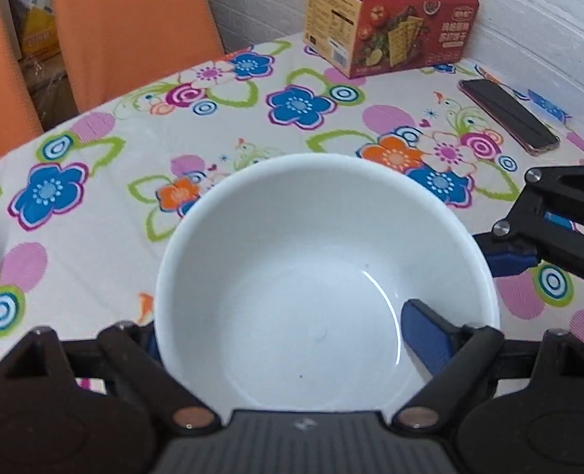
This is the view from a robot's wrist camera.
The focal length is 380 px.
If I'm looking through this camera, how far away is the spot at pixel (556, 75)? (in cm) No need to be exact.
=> 44 centimeters
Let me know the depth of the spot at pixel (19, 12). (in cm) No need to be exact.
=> 73 centimeters
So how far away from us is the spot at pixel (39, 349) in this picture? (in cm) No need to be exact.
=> 8 centimeters
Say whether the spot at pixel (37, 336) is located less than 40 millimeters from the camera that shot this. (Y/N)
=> N
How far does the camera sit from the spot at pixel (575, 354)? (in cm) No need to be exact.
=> 7 centimeters
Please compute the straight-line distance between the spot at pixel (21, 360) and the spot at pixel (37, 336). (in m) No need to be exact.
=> 0.01 meters
